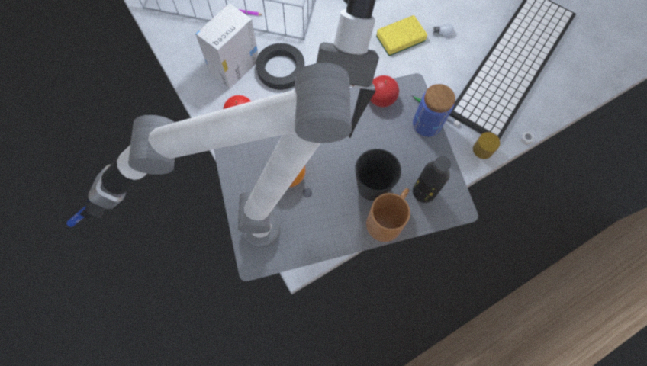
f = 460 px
(1) What distance separates the cylinder at [486, 146] from the camera in millimetres?
Solution: 1004
(2) Does the spot at pixel [490, 40] appear deeper in the image than the jar at [433, 110]? True or false?
Solution: True.
(3) Along the viewing direction, how far away is the sponge at [401, 35] in millimetres?
Solution: 1122
